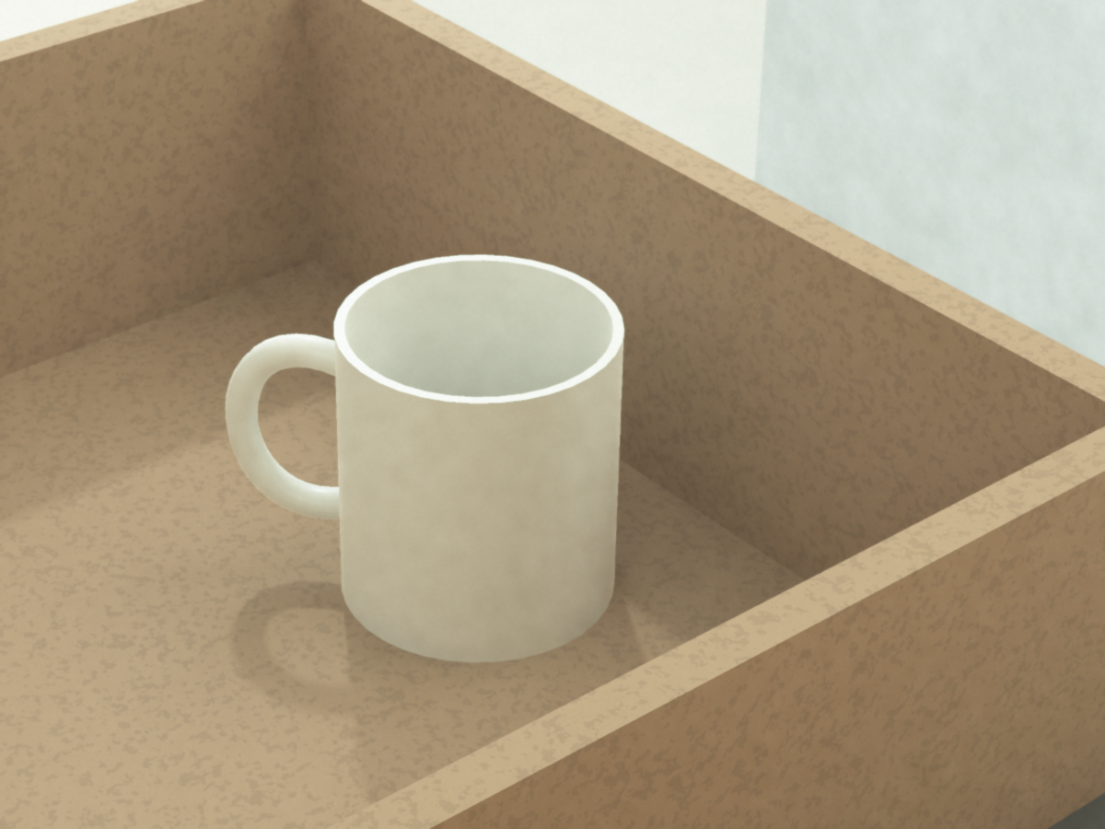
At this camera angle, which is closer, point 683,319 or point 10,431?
point 683,319

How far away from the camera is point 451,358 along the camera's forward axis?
0.856 m

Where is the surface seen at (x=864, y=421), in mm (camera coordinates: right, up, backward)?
(92, -2, -808)

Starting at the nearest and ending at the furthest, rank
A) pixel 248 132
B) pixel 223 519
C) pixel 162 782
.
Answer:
pixel 162 782, pixel 223 519, pixel 248 132

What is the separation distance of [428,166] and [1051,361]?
0.276 meters

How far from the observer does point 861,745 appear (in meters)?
0.679

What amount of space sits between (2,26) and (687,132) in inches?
41.56

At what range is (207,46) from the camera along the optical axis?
0.947 meters

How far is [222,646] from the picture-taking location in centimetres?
82.2

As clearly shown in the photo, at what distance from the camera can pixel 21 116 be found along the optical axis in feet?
2.979

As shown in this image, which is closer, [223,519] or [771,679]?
[771,679]

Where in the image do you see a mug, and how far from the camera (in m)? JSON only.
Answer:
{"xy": [459, 476], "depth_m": 0.782}

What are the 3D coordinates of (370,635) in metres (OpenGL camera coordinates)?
(-0.055, -0.067, -0.828)

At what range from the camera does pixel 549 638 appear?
32.32 inches

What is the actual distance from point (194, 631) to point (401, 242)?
0.655 ft

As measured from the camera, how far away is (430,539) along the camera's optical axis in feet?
2.612

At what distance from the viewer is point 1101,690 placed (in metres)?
0.750

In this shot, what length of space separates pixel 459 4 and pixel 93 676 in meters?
2.448
